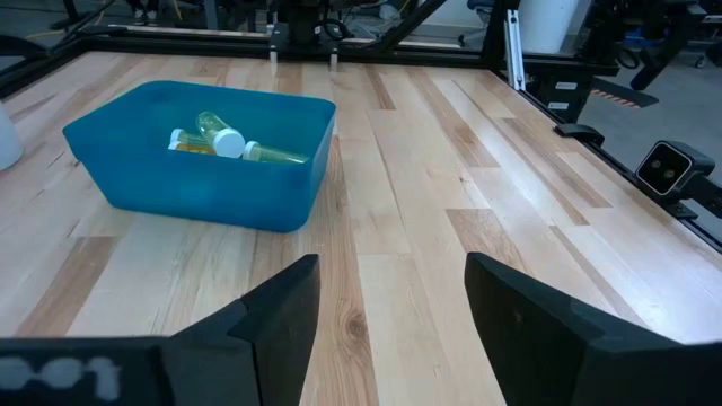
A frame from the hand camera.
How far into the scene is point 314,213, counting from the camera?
Maybe 31.6 centimeters.
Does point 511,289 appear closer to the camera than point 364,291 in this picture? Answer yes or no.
yes
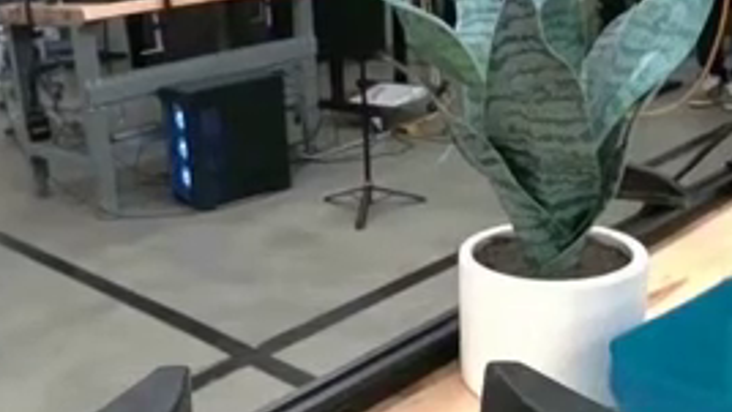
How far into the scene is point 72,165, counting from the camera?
Maybe 425.9 centimeters.
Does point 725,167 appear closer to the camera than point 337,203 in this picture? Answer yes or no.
yes
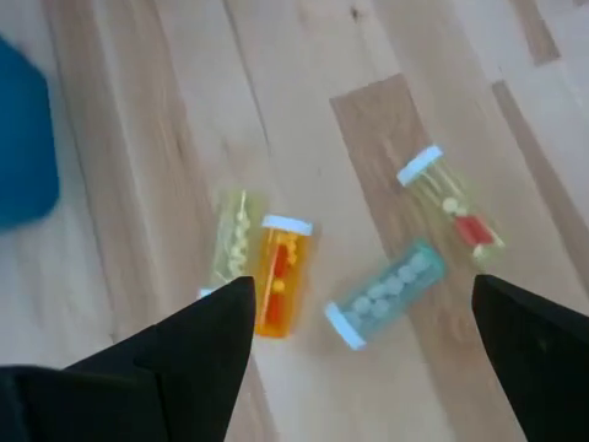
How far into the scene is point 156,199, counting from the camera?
Maybe 25.3 centimeters.
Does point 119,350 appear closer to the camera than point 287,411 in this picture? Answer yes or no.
yes
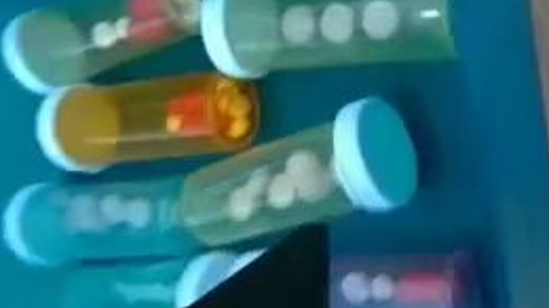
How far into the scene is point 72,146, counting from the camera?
Maybe 20.5 centimeters.
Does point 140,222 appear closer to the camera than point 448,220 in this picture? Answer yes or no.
no
